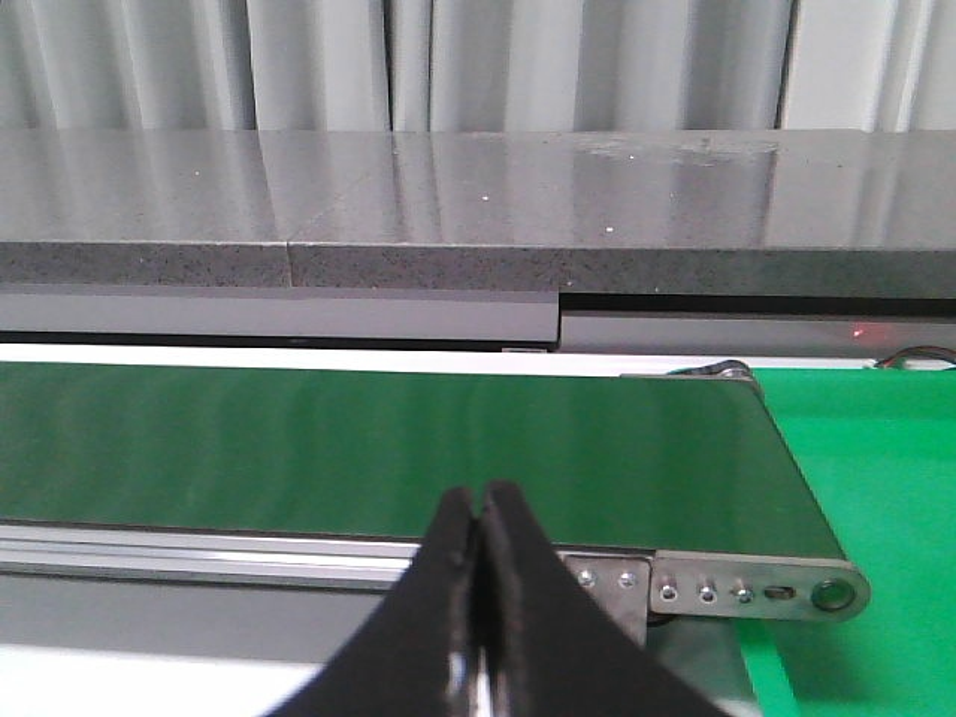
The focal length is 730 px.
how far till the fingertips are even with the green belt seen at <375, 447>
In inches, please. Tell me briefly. I'd say 8.9 in.
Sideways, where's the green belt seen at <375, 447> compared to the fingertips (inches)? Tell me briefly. Should be 2.1 in to the left.
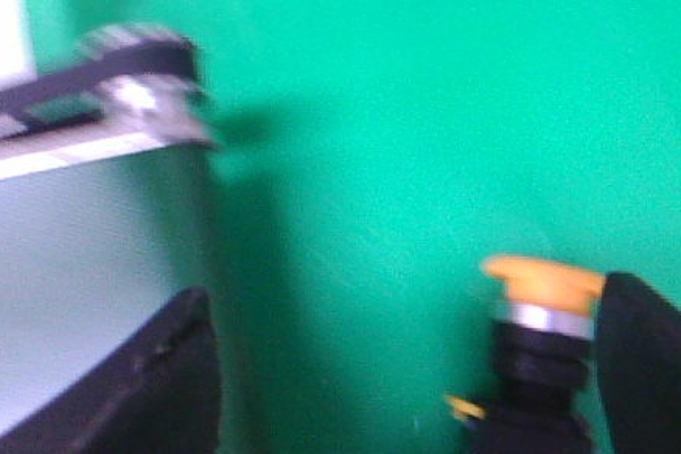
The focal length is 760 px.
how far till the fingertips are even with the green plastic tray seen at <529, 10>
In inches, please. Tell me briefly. I'd say 6.6 in.
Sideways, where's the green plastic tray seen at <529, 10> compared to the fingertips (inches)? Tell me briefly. Should be 1.6 in to the right.
